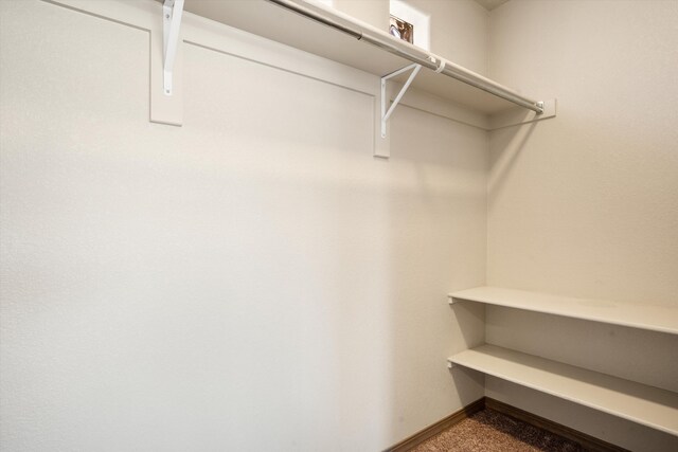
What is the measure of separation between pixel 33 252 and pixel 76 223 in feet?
0.43

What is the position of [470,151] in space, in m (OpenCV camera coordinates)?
(0.91, -0.51, 2.31)

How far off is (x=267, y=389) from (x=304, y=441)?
34 cm

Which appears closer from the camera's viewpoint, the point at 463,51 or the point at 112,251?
the point at 112,251

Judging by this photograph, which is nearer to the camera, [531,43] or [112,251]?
[112,251]

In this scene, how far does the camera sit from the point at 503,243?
7.69 ft

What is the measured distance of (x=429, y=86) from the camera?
1.87m

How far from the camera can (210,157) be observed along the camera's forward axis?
128cm

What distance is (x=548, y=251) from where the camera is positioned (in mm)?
2127

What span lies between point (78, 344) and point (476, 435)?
2.14m

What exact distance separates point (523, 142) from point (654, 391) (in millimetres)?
1527

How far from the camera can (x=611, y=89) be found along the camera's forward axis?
72.7 inches

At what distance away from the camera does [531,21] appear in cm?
218

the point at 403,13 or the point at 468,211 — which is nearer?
the point at 403,13

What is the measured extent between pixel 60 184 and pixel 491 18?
273 centimetres

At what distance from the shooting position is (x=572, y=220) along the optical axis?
2.02 meters

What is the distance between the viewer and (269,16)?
121 cm

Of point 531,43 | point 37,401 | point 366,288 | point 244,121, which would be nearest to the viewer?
point 37,401

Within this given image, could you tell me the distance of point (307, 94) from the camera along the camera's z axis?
1525mm

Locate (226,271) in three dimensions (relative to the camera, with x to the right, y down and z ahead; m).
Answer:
(-0.44, 0.18, 1.31)

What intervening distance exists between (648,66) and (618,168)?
0.53 meters

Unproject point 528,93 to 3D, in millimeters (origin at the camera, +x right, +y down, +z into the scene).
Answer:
(1244, -871, 2209)

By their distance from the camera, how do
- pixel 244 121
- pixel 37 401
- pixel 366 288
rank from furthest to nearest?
pixel 366 288
pixel 244 121
pixel 37 401
